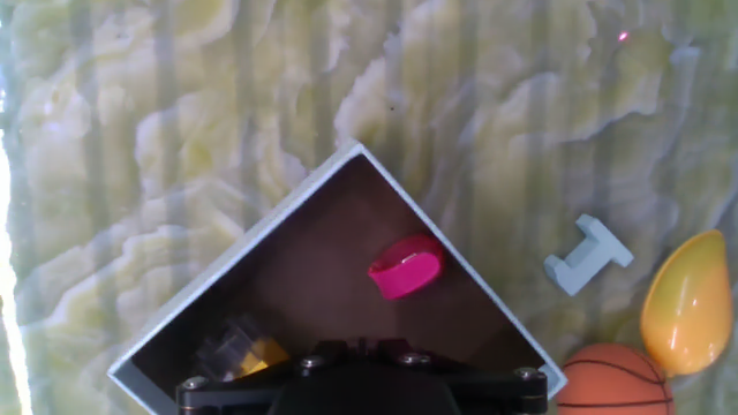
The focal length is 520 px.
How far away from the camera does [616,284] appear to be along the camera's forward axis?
0.31 metres

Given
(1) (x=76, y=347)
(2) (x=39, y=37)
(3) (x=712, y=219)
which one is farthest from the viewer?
(3) (x=712, y=219)

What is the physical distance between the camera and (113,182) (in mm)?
277

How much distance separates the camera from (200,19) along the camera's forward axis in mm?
267

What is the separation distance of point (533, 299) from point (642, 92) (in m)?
0.13

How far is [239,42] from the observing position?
0.27 meters

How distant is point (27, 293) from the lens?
28.3 centimetres

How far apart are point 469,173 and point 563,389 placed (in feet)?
0.42

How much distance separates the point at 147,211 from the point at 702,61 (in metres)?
0.32

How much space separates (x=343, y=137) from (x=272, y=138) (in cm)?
3.8

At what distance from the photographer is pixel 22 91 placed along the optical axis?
0.871 feet

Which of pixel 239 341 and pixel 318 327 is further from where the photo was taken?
pixel 318 327

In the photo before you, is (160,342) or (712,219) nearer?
(160,342)

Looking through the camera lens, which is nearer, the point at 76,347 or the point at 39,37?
the point at 39,37

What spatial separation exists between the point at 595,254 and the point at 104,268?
269 mm

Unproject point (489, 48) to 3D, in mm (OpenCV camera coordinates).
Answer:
(63, -83, 283)

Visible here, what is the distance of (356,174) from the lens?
0.938 ft

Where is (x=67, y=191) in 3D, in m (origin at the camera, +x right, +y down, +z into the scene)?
(-0.160, -0.006, 0.276)

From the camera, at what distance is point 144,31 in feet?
0.87

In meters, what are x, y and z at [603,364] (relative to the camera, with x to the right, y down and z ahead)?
(0.122, 0.085, 0.276)

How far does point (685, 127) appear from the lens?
0.30 m

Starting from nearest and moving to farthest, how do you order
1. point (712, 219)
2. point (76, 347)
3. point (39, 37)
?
1. point (39, 37)
2. point (76, 347)
3. point (712, 219)

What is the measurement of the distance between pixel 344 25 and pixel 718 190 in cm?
23.7
